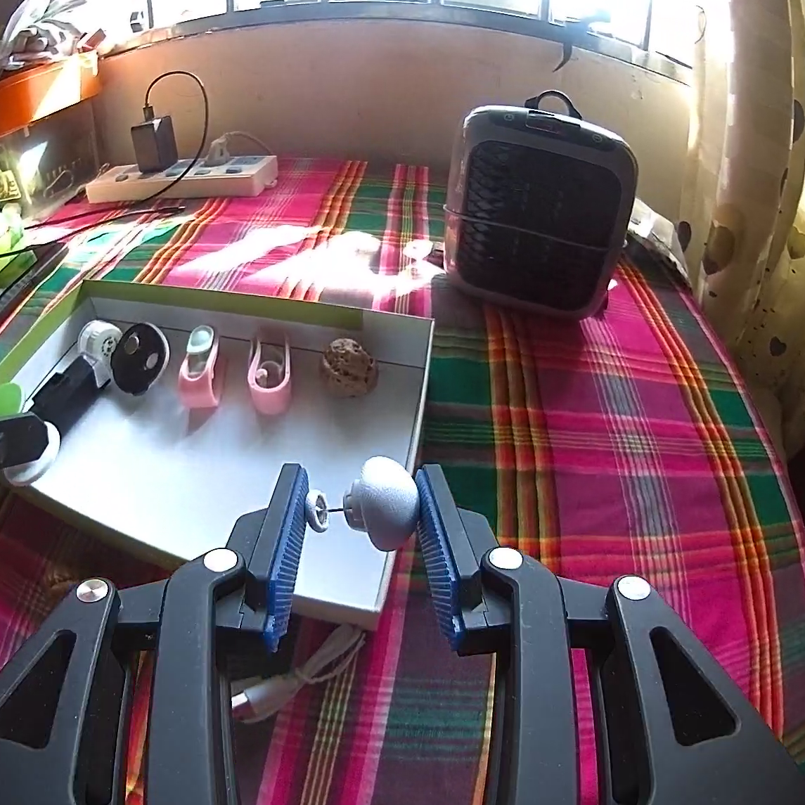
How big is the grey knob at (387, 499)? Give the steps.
True size ≈ 2.0 cm
Endpoints: (361, 531), (410, 473)
Size in pixels = √((410 - 361)² + (531 - 473)²) = 76 px
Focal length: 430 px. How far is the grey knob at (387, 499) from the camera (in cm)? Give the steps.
Distance = focal length · true size / size in pixels = 430 · 2.0 / 76 = 11.3 cm
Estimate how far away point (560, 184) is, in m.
0.21
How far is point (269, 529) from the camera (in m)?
0.09
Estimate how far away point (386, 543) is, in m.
0.11
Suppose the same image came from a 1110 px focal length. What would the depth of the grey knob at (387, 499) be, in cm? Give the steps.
Distance = focal length · true size / size in pixels = 1110 · 2.0 / 76 = 29.2 cm
